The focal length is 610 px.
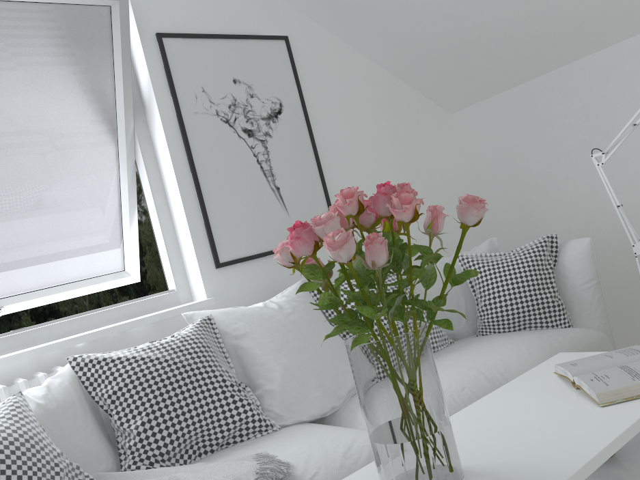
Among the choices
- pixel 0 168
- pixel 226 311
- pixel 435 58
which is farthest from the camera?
pixel 435 58

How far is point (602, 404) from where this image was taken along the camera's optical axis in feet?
4.39

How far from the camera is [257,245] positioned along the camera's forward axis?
2815mm

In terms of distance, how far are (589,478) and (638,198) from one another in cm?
213

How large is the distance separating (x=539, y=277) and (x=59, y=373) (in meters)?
1.91

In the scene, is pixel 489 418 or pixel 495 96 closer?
pixel 489 418

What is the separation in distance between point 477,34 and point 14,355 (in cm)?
257

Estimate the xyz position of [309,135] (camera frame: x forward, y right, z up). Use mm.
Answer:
(3108, -52, 535)

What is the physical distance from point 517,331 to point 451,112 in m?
1.70

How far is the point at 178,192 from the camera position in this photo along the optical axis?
2.64m

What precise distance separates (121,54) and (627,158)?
2.46 m

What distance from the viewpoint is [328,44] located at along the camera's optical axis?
330 centimetres

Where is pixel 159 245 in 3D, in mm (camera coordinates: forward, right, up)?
(2750, -726, -25)

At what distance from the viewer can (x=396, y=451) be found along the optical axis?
111 cm

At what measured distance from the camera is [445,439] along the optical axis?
1.12 metres

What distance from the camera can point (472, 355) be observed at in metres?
2.32

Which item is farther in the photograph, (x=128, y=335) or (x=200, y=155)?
(x=200, y=155)

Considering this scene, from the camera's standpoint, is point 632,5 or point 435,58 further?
point 435,58

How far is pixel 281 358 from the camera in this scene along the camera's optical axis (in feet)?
7.13

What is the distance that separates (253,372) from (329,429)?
37 centimetres

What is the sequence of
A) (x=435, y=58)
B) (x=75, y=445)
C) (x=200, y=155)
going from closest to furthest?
(x=75, y=445) < (x=200, y=155) < (x=435, y=58)

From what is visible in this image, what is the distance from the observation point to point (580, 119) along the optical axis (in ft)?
10.5

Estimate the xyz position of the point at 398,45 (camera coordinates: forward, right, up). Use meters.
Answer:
(3.31, 0.43, 1.06)
